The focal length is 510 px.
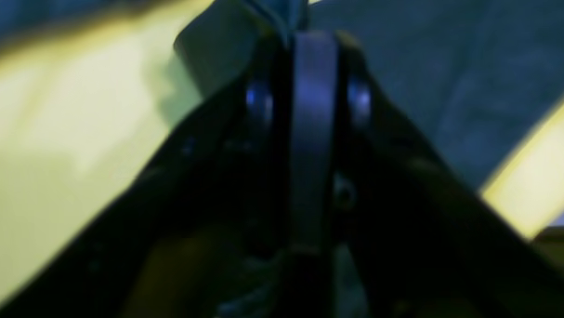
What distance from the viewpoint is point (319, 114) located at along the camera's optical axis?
9.5cm

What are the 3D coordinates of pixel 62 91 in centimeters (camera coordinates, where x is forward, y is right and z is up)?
(16.0, -6.9, 2.2)

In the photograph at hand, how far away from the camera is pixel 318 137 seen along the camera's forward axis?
95 mm

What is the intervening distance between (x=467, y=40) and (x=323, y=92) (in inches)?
6.53

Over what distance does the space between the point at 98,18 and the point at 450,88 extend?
5.95 inches

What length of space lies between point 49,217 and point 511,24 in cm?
22.3

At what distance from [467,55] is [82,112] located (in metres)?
0.17

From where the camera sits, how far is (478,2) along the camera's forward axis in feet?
0.78

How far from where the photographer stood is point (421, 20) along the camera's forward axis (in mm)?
224

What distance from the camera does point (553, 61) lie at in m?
0.26

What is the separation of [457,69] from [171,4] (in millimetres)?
133

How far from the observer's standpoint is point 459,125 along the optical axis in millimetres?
226

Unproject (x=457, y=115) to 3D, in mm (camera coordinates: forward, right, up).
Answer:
(226, 80, 20)

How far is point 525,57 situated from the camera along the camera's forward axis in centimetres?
24.8

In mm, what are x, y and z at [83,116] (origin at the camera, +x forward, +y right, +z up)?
(160, -62, 14)

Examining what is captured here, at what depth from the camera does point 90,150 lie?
0.16 m

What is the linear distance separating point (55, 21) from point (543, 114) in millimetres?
223

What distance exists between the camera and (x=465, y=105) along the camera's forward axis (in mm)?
229
